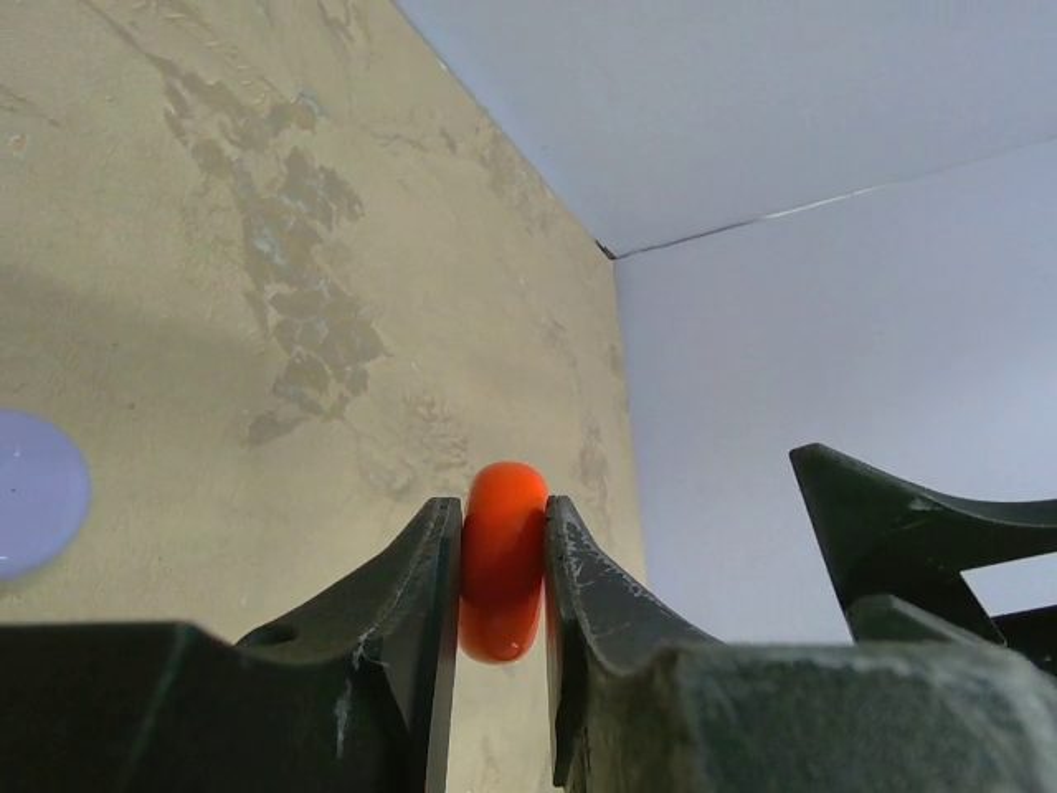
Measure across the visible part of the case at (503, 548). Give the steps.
Physical size ≈ 4.5 cm
Endpoints: (497, 662), (509, 464)
Size in the image = √((509 - 497)² + (662 - 464)²) = 198 px
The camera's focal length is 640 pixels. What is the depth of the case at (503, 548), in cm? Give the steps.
Distance from the camera = focal length · physical size / size in the image = 640 · 4.5 / 198 = 14.5 cm
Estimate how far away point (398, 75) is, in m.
0.451
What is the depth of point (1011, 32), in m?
0.572
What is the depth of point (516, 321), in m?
0.558
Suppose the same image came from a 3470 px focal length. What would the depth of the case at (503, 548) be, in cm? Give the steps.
Distance from the camera = focal length · physical size / size in the image = 3470 · 4.5 / 198 = 78.9 cm
